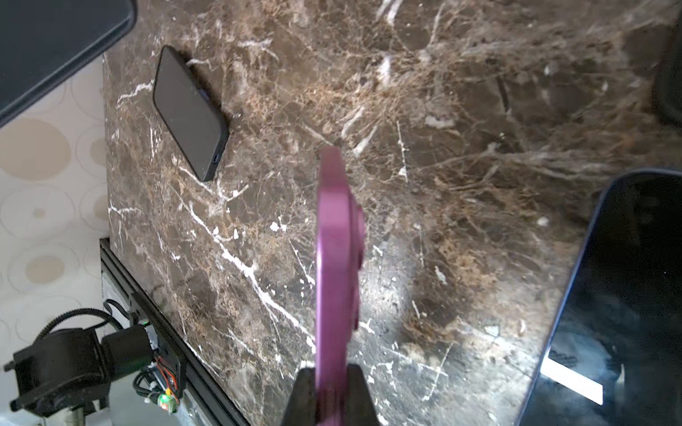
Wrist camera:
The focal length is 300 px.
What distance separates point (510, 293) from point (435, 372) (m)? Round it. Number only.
0.07
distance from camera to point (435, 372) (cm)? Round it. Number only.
18
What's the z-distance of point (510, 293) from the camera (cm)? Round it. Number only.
15
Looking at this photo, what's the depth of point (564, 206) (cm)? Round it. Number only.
13
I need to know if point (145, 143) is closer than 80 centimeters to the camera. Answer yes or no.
Yes.
